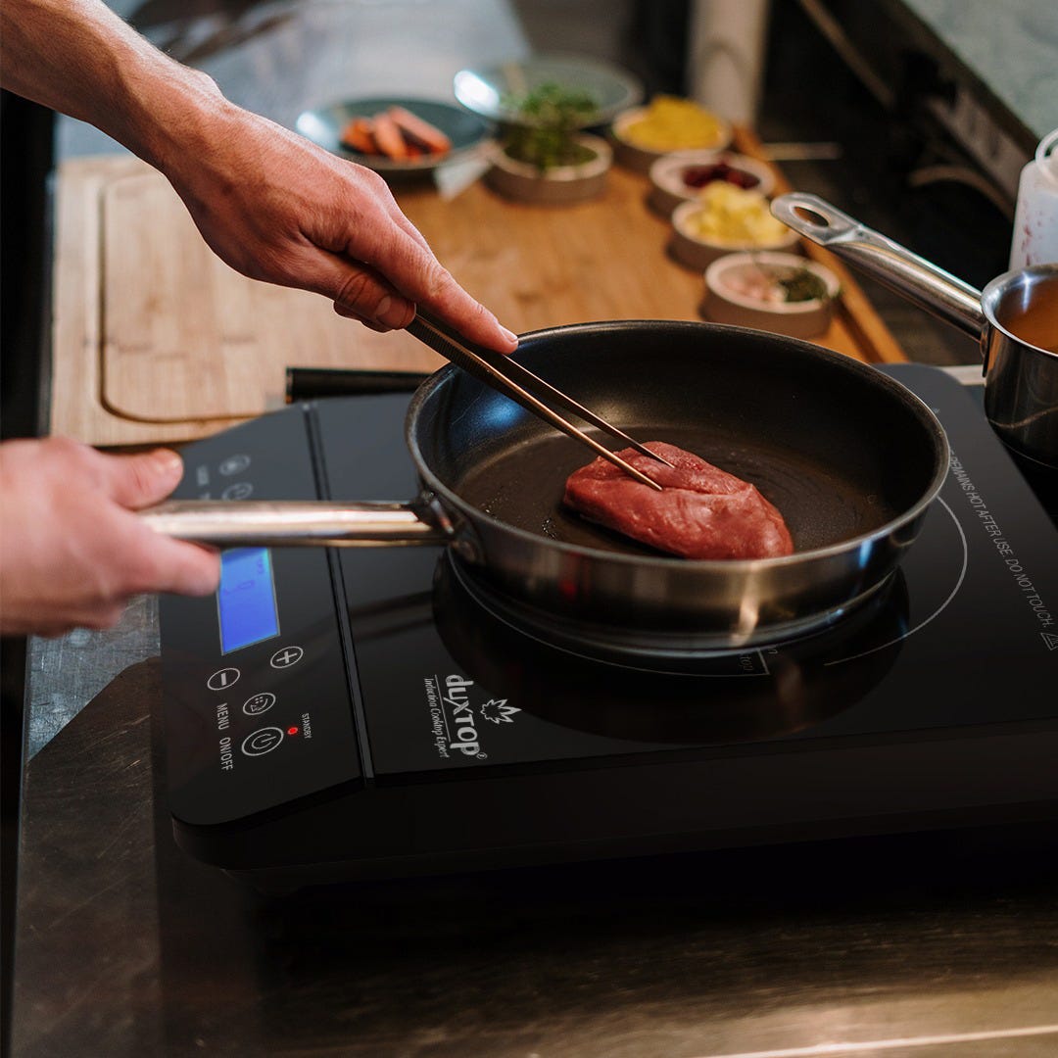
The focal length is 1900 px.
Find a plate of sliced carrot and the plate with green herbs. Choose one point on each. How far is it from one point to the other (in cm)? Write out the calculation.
Plate of sliced carrot: pixel (396, 132), depth ≈ 149.9 cm
Plate with green herbs: pixel (551, 74), depth ≈ 166.5 cm
Gap across the image ≈ 15.0 cm
Depth gap = 166.5 − 149.9 = 16.6 cm
Straight-line distance = √(gap across the image² + depth gap²) = √(15.0² + 16.6²) = 22.4 cm
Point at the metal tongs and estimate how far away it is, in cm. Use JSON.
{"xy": [527, 389], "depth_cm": 92.4}
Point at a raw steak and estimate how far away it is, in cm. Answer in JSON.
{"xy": [679, 506], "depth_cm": 83.7}
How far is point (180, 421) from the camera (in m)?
1.16
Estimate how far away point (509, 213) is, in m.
1.46
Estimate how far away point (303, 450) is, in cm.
97.5
